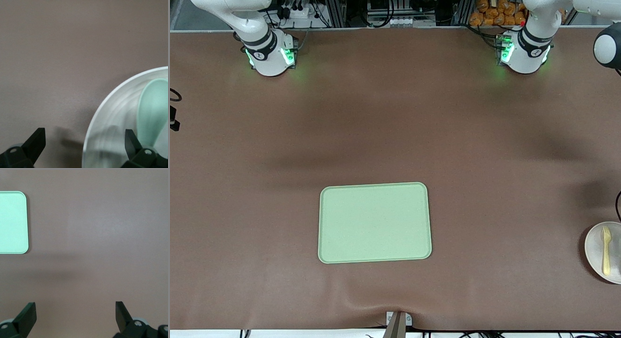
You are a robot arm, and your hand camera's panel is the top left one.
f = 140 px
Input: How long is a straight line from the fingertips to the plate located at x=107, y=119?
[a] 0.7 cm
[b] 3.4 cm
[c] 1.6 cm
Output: [b]
